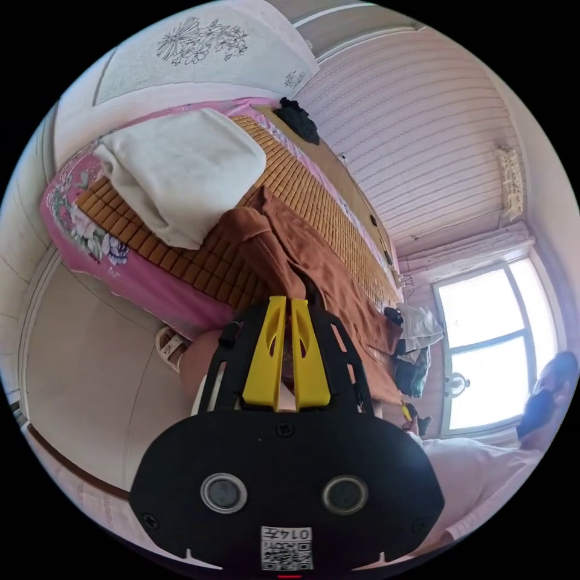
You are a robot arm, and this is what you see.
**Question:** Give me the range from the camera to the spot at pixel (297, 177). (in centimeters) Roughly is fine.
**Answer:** Around 64 centimeters.

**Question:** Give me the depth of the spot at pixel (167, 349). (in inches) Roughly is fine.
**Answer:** Roughly 21 inches from the viewpoint.

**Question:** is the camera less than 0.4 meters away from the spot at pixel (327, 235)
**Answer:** no

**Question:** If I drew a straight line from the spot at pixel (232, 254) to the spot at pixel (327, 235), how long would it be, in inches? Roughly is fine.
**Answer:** Roughly 18 inches in a straight line.

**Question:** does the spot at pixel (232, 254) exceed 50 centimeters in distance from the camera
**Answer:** no

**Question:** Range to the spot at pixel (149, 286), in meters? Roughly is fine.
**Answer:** About 0.24 meters from the camera.

